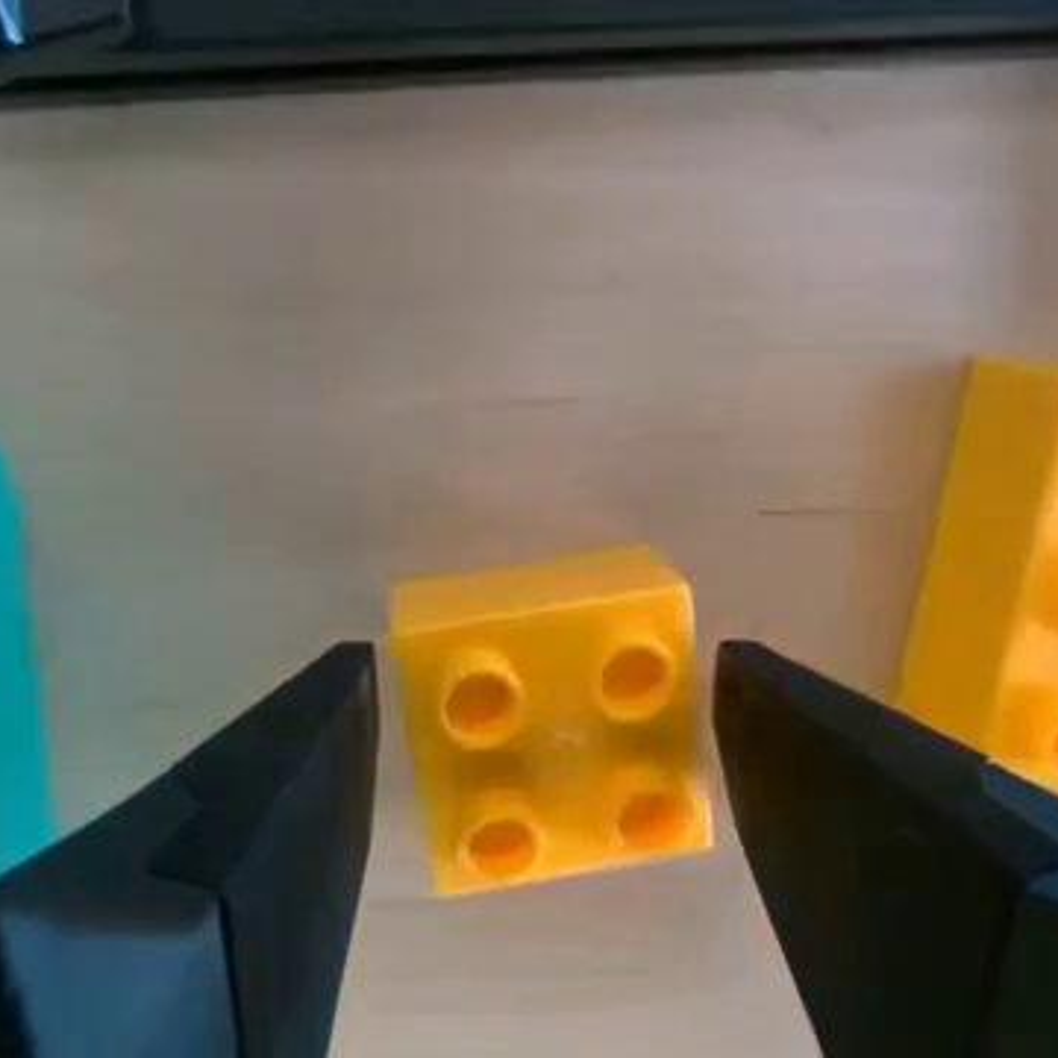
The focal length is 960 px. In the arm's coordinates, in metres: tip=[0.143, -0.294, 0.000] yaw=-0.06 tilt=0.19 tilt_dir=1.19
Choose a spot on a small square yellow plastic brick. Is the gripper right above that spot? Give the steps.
Small square yellow plastic brick: pixel (542, 648)
Where the gripper would land: (551, 690)
Gap right in the image ≈ -0.002 m
Gap up in the image ≈ 0.008 m
Image right, in the arm's axes = (cos(yaw), sin(yaw)) = (cos(-0.06), sin(-0.06)) = (0.998, -0.060)
Image up, in the arm's axes = (-sin(yaw), cos(yaw)) = (0.060, 0.998)
Move = gap right · image right + gap up · image up = -0.002 · (0.998, -0.060) + 0.008 · (0.060, 0.998) = (-0.002, 0.008) m
New position = tip + move = (0.143, -0.294) + (-0.002, 0.008) = (0.141, -0.286) m
Distance to move = √((-0.002)² + 0.008²) = 0.008 m
Lined up (within 0.02 m)? 0.008 < 0.02, so yes
